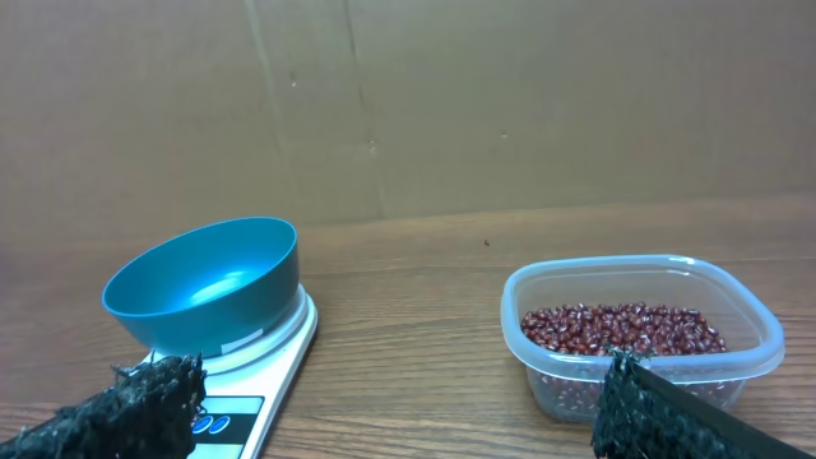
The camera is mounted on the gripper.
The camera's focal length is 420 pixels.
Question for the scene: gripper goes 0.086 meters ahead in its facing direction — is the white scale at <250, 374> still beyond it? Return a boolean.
True
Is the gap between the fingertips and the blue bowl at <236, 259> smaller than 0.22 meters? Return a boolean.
False
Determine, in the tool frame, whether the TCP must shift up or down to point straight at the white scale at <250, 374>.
Down
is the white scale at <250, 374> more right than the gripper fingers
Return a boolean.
False
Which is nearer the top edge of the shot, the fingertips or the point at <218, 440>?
The fingertips
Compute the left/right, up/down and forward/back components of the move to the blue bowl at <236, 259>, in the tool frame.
Left: 0.185 meters / down: 0.147 meters / forward: 0.322 meters
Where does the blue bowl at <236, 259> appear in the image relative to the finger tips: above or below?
Above
